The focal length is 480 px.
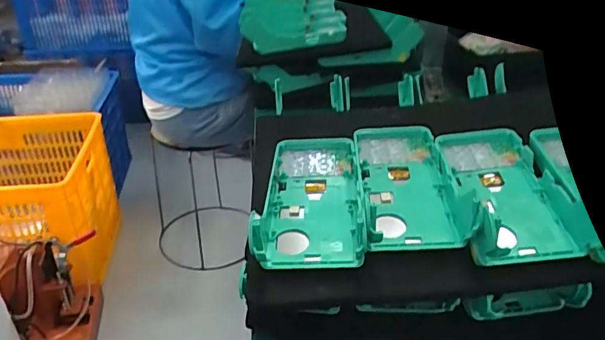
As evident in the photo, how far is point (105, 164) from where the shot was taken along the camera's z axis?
5.571 ft

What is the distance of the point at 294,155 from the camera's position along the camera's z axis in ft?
1.53

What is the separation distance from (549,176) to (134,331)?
1221mm

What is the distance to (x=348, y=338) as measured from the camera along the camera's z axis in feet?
1.31

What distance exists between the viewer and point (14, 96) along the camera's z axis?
1906 millimetres

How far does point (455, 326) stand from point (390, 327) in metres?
0.05

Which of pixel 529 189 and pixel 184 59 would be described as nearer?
pixel 529 189

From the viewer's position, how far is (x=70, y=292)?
1.31 m

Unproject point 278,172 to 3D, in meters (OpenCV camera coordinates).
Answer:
(-0.022, 0.002, 0.442)

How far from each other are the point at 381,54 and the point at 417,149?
1.216ft

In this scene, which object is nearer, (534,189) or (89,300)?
(534,189)

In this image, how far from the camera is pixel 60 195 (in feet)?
4.30

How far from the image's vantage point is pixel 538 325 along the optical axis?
39.0cm

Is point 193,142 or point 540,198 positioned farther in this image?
point 193,142

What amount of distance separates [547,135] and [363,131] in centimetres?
17.0

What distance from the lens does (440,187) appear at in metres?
0.41

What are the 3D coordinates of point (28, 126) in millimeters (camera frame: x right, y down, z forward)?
(-891, -141, 1574)

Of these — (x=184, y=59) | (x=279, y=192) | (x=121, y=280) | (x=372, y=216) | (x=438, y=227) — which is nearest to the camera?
(x=372, y=216)

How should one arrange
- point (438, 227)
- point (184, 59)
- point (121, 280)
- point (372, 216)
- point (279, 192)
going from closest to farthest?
point (372, 216) → point (438, 227) → point (279, 192) → point (184, 59) → point (121, 280)

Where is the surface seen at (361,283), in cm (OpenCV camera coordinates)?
(4.2, 8.0, 34.1)

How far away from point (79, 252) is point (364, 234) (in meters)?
1.32

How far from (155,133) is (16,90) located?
787 millimetres

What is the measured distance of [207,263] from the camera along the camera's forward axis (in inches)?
72.69
